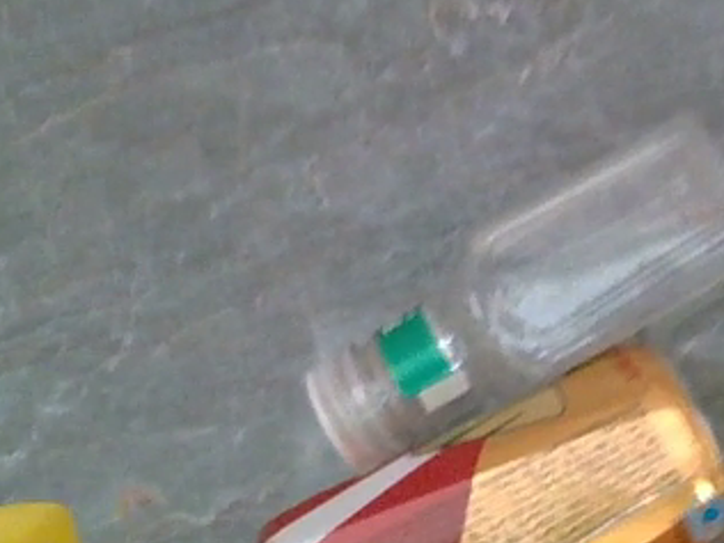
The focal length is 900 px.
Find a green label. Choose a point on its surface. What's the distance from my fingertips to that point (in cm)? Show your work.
Where the fingertips would meet: pixel (508, 523), depth: about 9.4 cm
Green label: pixel (408, 347), depth: about 29.8 cm
Forward = object depth - fingertip depth = 29.8 - 9.4 = 20.4 cm
Right of the fingertips: about -3.0 cm
Down from the fingertips: about 1.7 cm
Straight-line distance = sqrt(forward^2 + right^2 + down^2) = sqrt(20.4^2 + (-3.0)^2 + 1.7^2) = 20.7 cm
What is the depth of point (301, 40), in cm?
40.4
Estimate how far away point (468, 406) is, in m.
0.293
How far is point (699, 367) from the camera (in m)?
0.332
